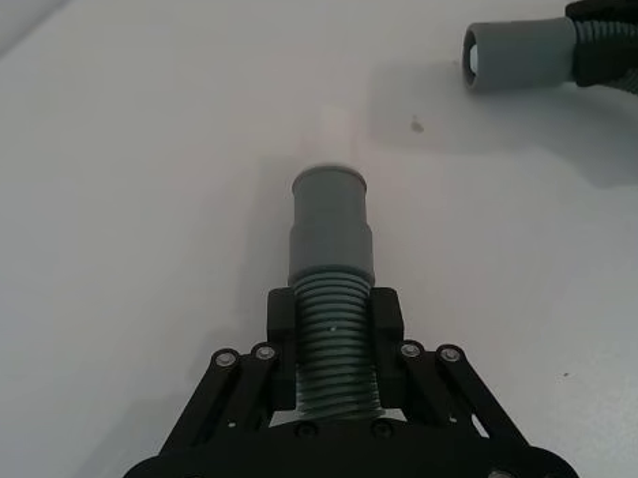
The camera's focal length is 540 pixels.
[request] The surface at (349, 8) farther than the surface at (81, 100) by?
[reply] 6.3 centimeters
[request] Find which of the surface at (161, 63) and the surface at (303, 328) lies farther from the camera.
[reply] the surface at (161, 63)
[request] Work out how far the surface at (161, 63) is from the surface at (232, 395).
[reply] 13.1 centimeters
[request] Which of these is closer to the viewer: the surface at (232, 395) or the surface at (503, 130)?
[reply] the surface at (232, 395)
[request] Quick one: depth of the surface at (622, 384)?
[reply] 17.3 centimeters
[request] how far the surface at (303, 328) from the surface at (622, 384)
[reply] 10.6 centimeters
